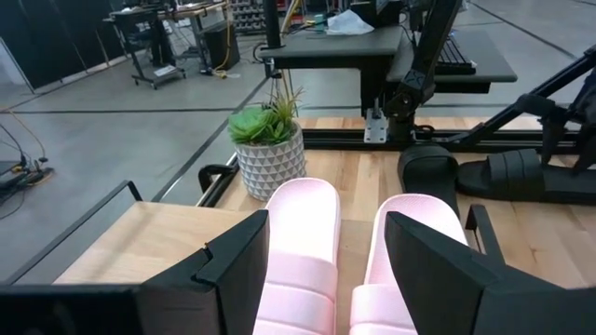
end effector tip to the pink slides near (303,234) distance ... 17.3 cm
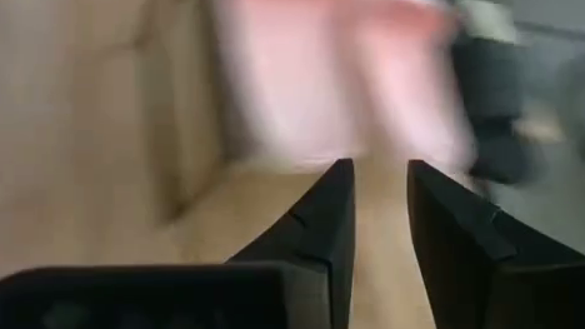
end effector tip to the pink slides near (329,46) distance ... 22.1 cm
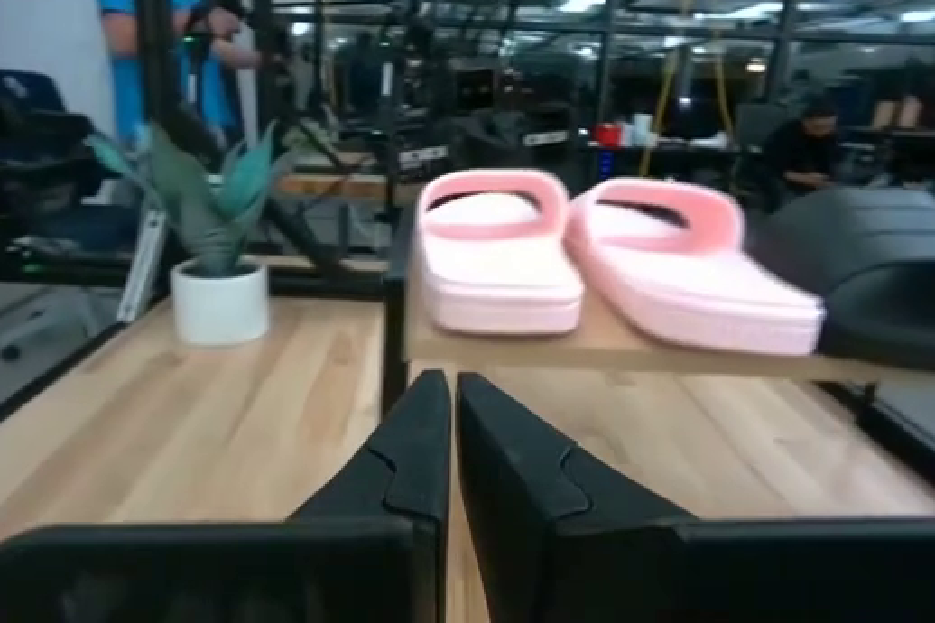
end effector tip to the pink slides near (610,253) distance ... 26.5 cm
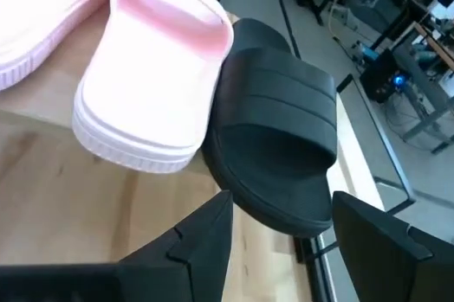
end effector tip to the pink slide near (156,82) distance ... 13.4 cm
